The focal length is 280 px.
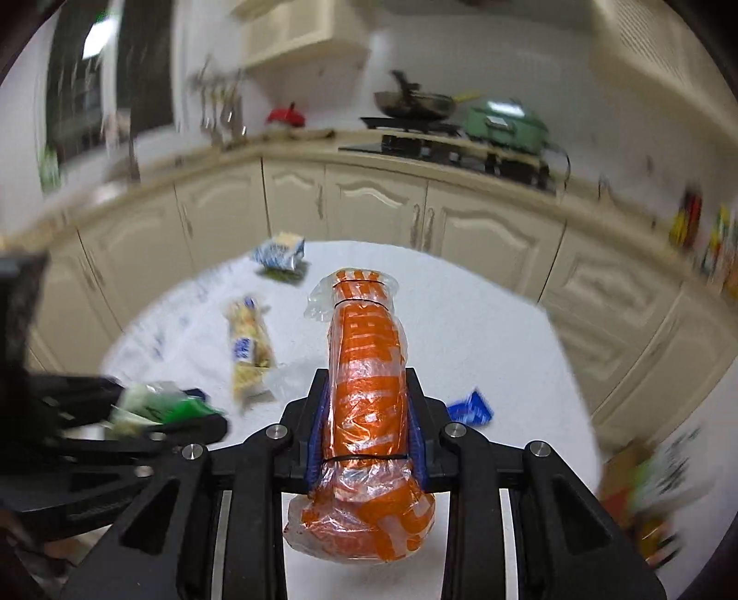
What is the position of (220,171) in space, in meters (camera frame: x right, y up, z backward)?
(-0.604, 0.559, -1.008)

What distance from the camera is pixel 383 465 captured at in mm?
78

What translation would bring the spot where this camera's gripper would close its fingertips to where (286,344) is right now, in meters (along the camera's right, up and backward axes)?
(-0.080, -0.006, -0.156)

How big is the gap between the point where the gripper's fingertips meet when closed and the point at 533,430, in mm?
176

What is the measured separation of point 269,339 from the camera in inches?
11.26

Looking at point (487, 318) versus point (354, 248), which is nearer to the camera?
point (487, 318)

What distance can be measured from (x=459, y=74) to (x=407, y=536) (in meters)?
1.444

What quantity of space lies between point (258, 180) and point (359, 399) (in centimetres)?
132.2

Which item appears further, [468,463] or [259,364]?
[259,364]

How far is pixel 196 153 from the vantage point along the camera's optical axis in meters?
1.246

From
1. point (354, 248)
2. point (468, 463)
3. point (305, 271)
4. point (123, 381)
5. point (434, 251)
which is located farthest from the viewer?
point (434, 251)

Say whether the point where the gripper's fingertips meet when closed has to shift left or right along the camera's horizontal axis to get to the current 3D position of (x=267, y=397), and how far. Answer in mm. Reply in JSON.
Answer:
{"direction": "left", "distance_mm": 84}

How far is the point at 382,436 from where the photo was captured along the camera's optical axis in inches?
3.37

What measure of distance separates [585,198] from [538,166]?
0.634ft

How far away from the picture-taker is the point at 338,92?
128.9 cm

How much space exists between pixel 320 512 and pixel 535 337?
0.302 metres

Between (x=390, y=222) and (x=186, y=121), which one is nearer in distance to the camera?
(x=390, y=222)

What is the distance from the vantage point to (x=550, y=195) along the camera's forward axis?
0.570m

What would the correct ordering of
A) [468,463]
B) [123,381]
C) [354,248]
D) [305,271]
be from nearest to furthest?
[468,463] < [123,381] < [305,271] < [354,248]

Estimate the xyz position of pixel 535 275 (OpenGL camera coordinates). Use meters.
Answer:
(0.473, 0.075, -0.675)

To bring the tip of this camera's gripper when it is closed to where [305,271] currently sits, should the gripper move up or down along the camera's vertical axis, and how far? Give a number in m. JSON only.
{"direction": "up", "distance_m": 0.082}

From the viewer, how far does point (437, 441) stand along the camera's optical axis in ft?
0.246

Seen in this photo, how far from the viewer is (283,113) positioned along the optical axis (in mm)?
1378

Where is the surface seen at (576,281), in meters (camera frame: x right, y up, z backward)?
(0.568, 0.057, -0.599)

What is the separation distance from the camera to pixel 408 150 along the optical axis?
874mm

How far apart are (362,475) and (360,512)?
0.012 metres

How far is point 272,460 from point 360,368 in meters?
0.048
